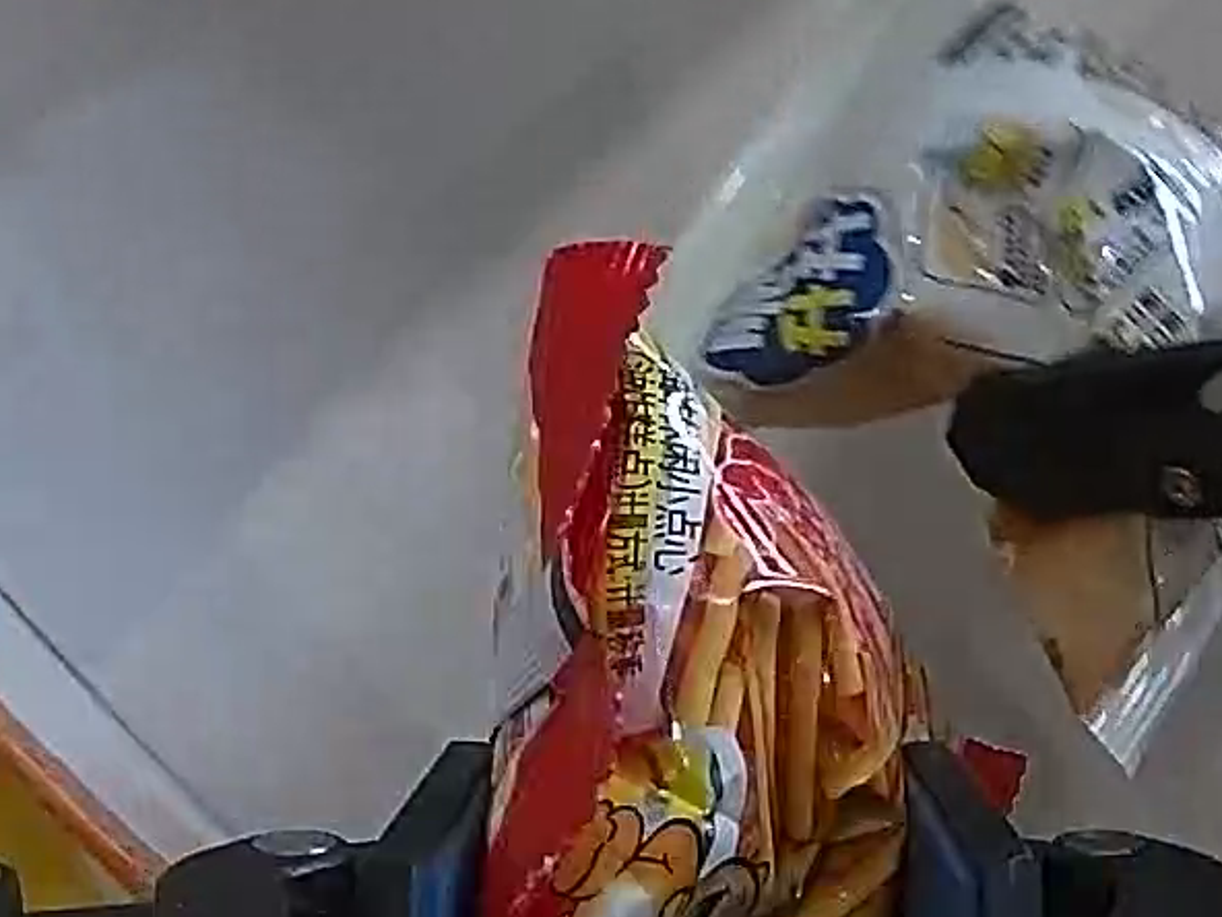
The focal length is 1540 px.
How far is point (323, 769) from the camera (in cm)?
22.9
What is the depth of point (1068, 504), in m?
0.162
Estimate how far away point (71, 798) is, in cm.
12.2
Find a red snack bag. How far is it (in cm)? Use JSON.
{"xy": [688, 895], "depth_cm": 12.0}
